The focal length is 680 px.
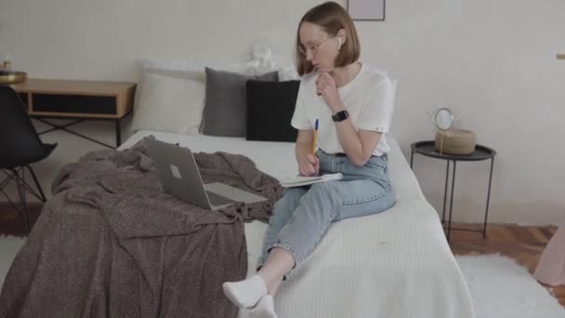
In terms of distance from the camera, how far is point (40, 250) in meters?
2.30

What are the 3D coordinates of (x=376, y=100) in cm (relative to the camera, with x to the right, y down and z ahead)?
(32, -20, 234)

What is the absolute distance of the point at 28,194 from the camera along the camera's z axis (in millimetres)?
4207

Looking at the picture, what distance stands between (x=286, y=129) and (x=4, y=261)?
1527 mm

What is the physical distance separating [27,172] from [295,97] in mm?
1813

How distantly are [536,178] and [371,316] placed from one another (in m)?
2.29

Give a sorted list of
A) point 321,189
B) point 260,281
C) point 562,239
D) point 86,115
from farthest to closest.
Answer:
point 86,115 → point 562,239 → point 321,189 → point 260,281

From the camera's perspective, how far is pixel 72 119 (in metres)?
4.12

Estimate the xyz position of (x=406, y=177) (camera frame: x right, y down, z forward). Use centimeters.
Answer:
(52, 8, 285)

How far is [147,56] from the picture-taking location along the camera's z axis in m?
4.07

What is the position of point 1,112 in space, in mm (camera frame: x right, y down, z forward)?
(-1390, -227, 3375)

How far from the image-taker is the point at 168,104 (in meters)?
3.79

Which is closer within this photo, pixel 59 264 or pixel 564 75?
pixel 59 264

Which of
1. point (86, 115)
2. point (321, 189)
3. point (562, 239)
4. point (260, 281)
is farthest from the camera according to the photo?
point (86, 115)

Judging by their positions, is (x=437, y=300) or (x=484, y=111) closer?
(x=437, y=300)

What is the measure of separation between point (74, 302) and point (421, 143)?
7.52 feet

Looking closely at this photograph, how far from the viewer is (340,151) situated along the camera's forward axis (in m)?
2.44

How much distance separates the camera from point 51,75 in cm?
413

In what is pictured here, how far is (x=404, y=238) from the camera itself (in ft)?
7.12

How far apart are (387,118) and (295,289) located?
0.67 m

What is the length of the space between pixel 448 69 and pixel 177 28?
160 cm

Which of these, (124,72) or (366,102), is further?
(124,72)

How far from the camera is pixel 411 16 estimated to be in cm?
388
